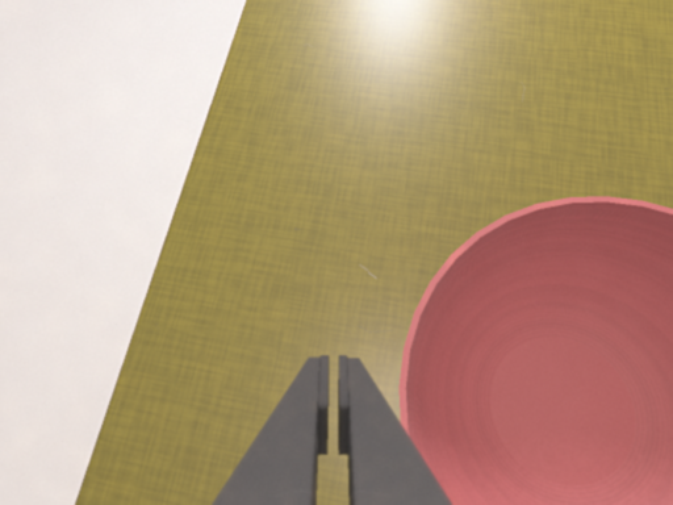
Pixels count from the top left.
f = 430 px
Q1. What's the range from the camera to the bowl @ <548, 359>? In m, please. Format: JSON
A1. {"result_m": 0.261}

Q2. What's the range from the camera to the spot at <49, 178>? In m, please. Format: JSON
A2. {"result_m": 1.245}

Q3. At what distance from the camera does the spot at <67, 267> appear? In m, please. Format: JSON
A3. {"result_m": 1.148}

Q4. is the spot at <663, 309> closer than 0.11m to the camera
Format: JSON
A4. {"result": false}

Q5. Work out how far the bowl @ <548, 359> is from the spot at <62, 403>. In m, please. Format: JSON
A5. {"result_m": 1.133}

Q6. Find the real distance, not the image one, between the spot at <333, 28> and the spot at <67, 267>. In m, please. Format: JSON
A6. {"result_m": 1.081}

